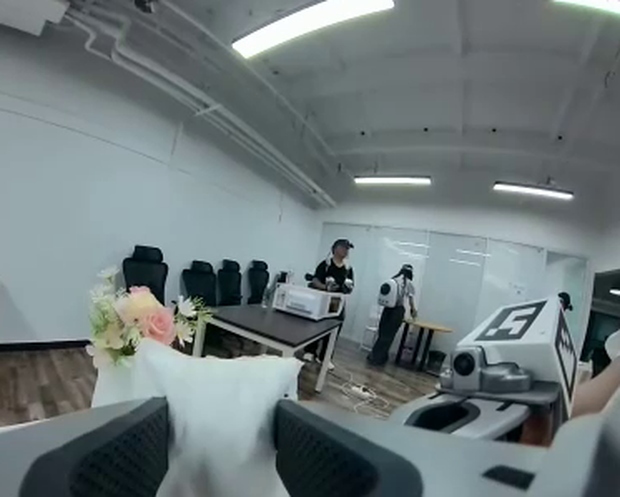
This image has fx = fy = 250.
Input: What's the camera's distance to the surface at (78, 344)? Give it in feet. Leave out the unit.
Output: 5.2
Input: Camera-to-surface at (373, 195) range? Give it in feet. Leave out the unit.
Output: 18.6
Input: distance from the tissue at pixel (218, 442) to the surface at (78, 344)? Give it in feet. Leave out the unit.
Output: 8.9
